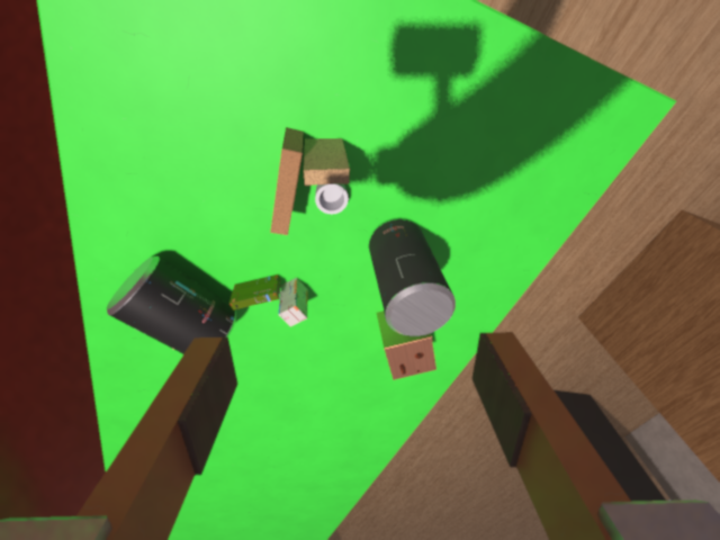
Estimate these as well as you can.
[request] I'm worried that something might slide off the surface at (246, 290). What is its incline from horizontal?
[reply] 90 degrees
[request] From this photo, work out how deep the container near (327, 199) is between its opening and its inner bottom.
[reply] 1.9 centimeters
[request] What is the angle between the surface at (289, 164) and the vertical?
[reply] 90 degrees
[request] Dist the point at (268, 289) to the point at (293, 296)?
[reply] 2.9 centimeters
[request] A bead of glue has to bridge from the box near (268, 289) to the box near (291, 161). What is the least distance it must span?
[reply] 9.4 centimeters
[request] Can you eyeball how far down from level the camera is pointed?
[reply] 52 degrees
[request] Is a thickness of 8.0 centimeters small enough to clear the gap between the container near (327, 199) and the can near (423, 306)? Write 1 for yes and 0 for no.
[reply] 0
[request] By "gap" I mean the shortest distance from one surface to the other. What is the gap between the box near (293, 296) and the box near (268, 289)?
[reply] 0.6 centimeters
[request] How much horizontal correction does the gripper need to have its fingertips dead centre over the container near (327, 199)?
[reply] 6.3 centimeters
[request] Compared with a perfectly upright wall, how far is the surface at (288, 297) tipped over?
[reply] 0 degrees
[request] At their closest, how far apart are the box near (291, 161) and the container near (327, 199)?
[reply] 2.2 centimeters
